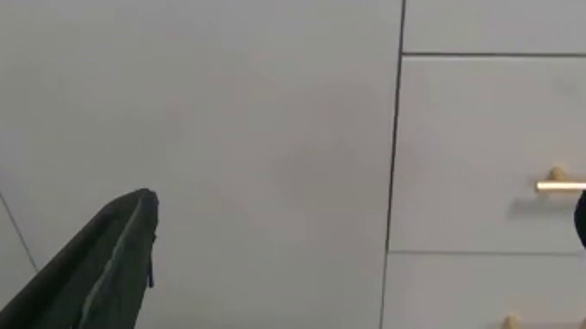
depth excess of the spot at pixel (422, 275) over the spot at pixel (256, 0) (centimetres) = 13.6
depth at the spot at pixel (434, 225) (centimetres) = 53.3
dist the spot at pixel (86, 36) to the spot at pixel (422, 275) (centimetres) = 38.0
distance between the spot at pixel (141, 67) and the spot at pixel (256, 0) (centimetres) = 11.2
